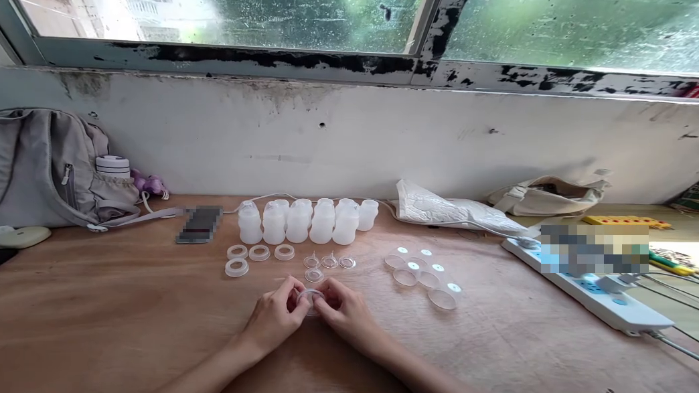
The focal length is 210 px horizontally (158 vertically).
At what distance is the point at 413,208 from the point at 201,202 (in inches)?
23.85

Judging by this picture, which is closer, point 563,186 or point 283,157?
point 283,157

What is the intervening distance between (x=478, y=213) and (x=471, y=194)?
0.672 feet

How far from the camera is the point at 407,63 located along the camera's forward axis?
1.776ft

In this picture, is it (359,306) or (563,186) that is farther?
(563,186)

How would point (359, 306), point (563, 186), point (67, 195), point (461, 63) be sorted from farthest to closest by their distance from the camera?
point (563, 186), point (461, 63), point (67, 195), point (359, 306)

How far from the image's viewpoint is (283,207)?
1.414 feet

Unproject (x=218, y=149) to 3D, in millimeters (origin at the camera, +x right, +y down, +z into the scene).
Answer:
(-369, -177, 536)

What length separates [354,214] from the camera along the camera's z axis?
0.47 m

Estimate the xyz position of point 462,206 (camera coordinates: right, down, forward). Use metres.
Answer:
(0.277, 0.035, 0.633)

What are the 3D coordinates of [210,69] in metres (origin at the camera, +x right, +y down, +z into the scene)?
(-0.320, -0.396, 0.431)

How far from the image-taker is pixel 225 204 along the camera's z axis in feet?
1.86

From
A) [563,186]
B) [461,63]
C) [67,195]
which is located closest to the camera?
[67,195]

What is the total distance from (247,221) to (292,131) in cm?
33.1

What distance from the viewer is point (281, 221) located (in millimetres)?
436

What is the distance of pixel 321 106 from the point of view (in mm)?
523

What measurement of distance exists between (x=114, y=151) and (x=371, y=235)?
77.8 centimetres

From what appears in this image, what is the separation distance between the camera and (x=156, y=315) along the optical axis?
269mm

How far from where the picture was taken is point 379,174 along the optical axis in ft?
2.32

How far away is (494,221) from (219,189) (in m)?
0.79

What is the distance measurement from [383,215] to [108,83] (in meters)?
0.80

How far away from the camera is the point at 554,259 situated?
0.78 metres

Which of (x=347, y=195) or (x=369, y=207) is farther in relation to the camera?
(x=347, y=195)
